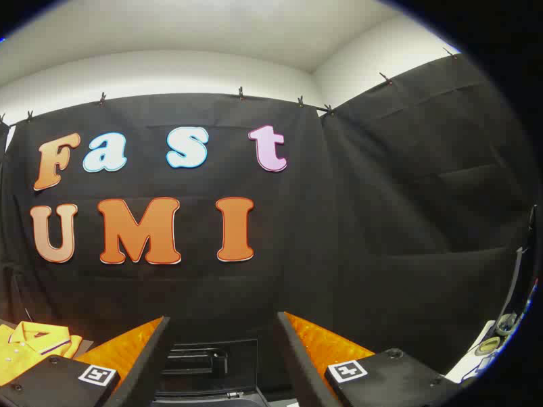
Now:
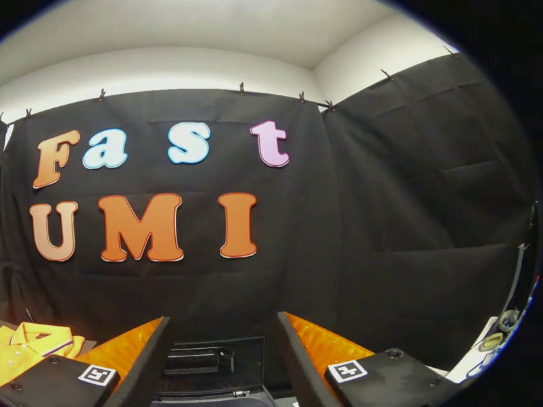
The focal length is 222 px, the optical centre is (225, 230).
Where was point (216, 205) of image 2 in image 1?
[214, 209]
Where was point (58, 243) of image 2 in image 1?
[58, 245]
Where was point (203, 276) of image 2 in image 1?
[201, 279]
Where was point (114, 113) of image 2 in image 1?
[114, 117]
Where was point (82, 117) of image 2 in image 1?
[83, 120]
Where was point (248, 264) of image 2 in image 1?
[245, 267]
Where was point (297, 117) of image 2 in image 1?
[295, 122]
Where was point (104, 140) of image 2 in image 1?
[104, 144]
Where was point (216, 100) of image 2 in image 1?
[214, 104]
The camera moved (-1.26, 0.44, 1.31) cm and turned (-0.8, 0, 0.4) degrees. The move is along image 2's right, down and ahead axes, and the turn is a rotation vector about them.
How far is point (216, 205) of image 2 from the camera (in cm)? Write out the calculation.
In image 1: (214, 209)
Lens distortion: small
With the camera's turn undone = (214, 209) rotated by (0.8, 0, -0.4) degrees = (214, 206)
Disparity in x = 214 − 216 = -2 px, too small to triangulate
Depth ≈ 93.1 cm
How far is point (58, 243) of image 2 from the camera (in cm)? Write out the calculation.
In image 1: (58, 245)
Lens distortion: too large to triangulate
Depth ≈ 83.4 cm
